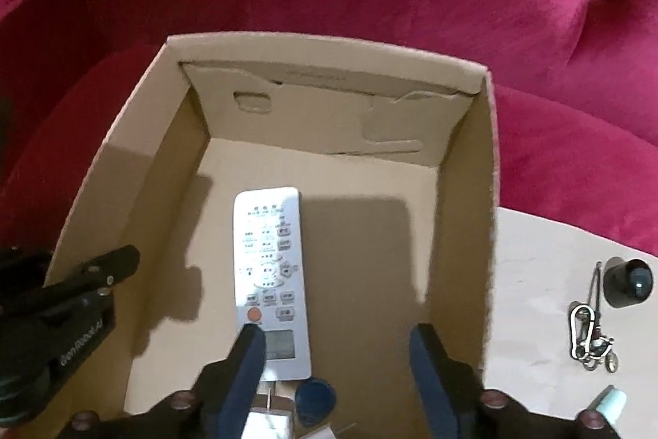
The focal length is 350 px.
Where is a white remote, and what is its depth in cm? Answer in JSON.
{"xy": [267, 268], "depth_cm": 22.9}
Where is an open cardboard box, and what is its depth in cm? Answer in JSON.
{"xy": [466, 188], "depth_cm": 19.6}
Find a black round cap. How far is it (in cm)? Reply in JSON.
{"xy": [628, 280], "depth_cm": 20.9}
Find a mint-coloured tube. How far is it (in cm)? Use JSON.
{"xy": [610, 401], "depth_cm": 20.1}
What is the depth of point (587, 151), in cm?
29.7
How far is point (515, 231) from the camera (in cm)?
25.9
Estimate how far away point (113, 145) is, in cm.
16.9
